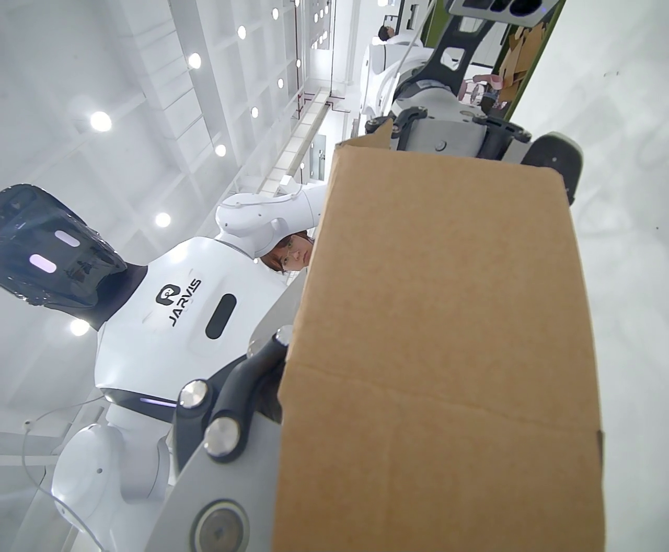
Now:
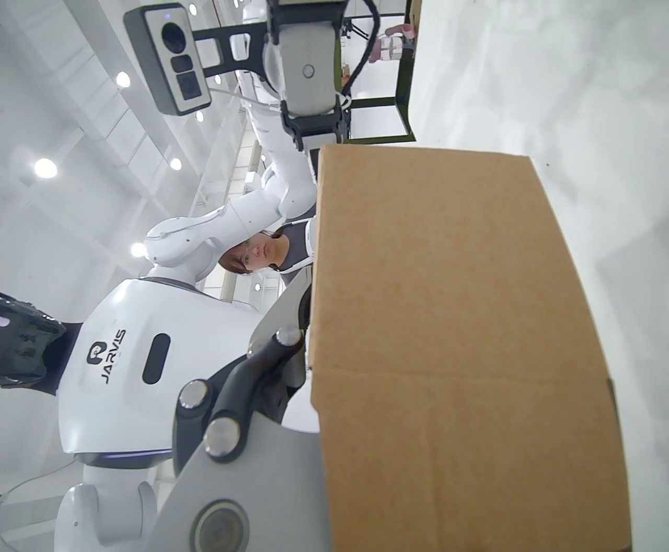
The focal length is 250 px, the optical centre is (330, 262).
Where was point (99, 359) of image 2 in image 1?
[170, 301]
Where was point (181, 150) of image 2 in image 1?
[229, 139]
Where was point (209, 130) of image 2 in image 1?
[260, 128]
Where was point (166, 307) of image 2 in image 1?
[238, 271]
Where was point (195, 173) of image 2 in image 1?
[236, 163]
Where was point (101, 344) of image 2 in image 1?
[174, 287]
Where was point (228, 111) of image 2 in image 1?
[282, 114]
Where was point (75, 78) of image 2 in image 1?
[151, 48]
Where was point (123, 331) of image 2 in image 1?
[198, 281]
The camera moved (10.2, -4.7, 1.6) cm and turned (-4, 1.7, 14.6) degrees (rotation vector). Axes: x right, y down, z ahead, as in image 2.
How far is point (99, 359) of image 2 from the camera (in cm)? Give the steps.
Match in image 1: (170, 301)
Lens distortion: too large to triangulate
Depth by eye ~ 31.8 cm
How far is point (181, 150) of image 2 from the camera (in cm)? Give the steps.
Match in image 1: (229, 139)
Lens distortion: small
Corrected for the turn = (229, 139) rotated by (4, -1.7, -14.6) degrees = (185, 147)
Parallax in x = 185 - 181 = 4 px, too small to triangulate
Depth by eye ~ 486.8 cm
